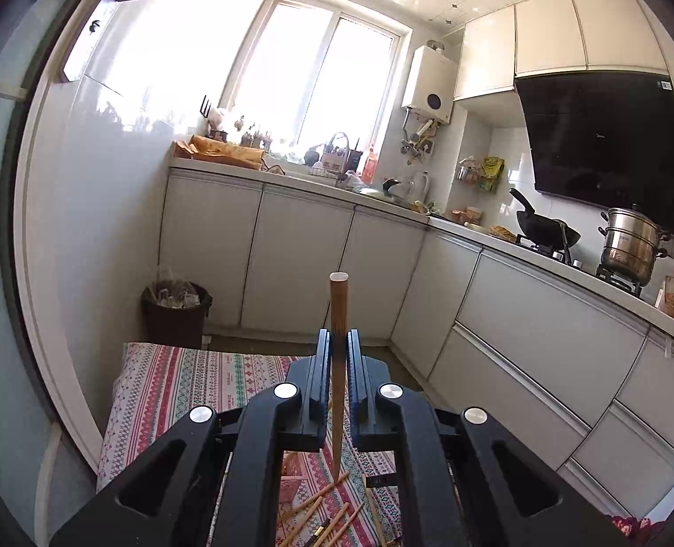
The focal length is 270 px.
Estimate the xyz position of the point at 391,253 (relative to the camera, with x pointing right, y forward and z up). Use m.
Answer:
(0.257, 1.268, 0.093)

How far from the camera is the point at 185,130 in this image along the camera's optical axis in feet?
2.945

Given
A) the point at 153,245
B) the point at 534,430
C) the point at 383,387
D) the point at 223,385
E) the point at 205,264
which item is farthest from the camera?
the point at 205,264

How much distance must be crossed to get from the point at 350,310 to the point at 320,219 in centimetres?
47.0

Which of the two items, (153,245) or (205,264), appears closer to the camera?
(153,245)

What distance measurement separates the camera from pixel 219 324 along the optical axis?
1131mm

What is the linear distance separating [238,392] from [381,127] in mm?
1719

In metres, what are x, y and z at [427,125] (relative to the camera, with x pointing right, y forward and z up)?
(0.598, 1.551, 0.984)

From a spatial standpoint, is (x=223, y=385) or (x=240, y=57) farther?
(x=240, y=57)

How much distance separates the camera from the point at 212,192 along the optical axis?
940 mm

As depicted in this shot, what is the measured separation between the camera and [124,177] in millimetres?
502

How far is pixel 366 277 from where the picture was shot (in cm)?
127.2

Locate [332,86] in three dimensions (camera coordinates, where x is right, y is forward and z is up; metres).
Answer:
(-0.033, 1.512, 1.255)

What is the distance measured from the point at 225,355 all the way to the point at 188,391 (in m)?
0.166

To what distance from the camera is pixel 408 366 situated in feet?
4.195

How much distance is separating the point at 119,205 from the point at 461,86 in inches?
70.58

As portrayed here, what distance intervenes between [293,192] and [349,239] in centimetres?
32.0

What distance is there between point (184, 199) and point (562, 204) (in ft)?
5.769

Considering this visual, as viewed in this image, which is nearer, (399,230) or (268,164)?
(399,230)

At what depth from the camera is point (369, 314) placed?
4.441 ft

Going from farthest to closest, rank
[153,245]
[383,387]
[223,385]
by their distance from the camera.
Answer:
[153,245] > [223,385] > [383,387]

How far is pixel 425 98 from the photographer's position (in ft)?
4.648

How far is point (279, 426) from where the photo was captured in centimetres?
6.5
